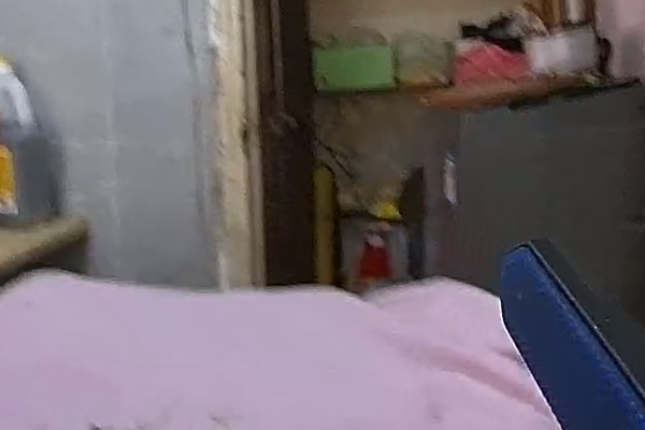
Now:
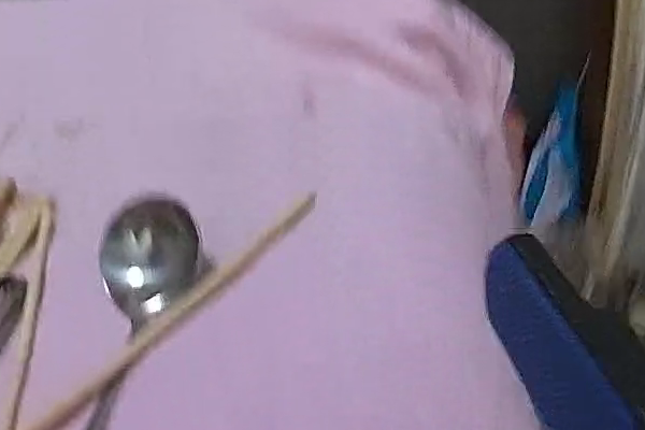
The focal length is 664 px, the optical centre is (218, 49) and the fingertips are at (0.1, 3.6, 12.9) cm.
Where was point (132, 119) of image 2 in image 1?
[281, 416]
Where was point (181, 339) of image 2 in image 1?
out of view
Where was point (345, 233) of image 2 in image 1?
out of view
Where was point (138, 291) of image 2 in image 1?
out of view
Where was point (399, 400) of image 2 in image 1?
out of view
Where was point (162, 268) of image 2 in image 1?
out of view
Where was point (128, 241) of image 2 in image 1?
out of view
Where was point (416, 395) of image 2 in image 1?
out of view
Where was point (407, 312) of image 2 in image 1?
out of view
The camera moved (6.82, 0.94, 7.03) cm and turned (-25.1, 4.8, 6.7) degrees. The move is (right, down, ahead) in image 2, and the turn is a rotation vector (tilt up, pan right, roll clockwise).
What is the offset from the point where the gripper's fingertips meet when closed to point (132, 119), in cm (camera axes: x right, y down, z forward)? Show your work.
Match in image 1: (281, 416)
Lens distortion: too large to triangulate
Depth ≈ 36.1 cm
Right of the camera = (x − centre x) × depth / focal length = (132 − 218) × 36.1 / 664 = -4.7 cm
Down from the camera = (y − centre y) × depth / focal length = (119 − 49) × 36.1 / 664 = 3.8 cm
Offset = (right, down, depth) − fingertips = (-4.7, 3.8, 36.1) − (0.1, 3.6, 12.9) = (-4.8, 0.2, 23.2) cm
If I closed now, would that point be between the fingertips? no
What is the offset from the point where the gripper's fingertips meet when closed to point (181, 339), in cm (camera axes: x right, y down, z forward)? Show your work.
Match in image 1: out of view, so can't triangulate
Depth ≈ 20.9 cm
Right of the camera ≈ -1.2 cm
Down from the camera ≈ 9.8 cm
Offset = (right, down, depth) − fingertips = (-1.2, 9.8, 20.9) − (0.1, 3.6, 12.9) = (-1.3, 6.2, 8.0) cm
If I closed now, would that point be between the fingertips? no
